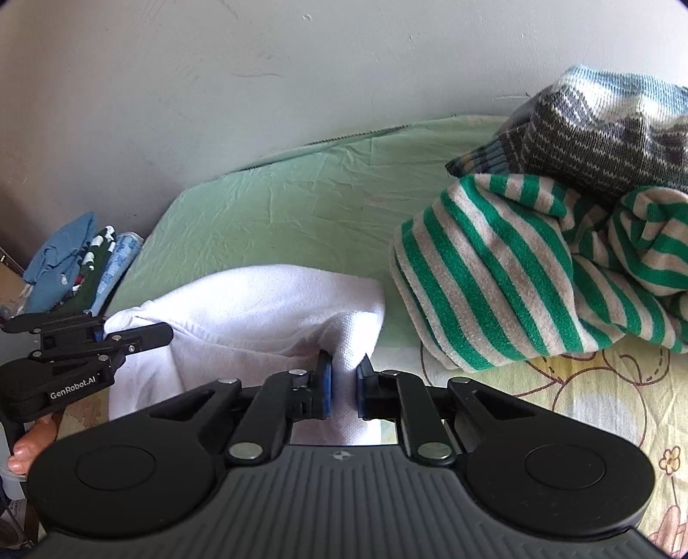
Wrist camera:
In this image, the depth of the surface at column 90, row 306 is roughly 0.451 m.
Between the surface at column 346, row 112 and the surface at column 337, row 224, the object deeper in the scene is the surface at column 346, row 112.
When the surface at column 438, row 130 and the surface at column 518, row 137 are compared by distance to the camera, the closer is the surface at column 518, row 137.
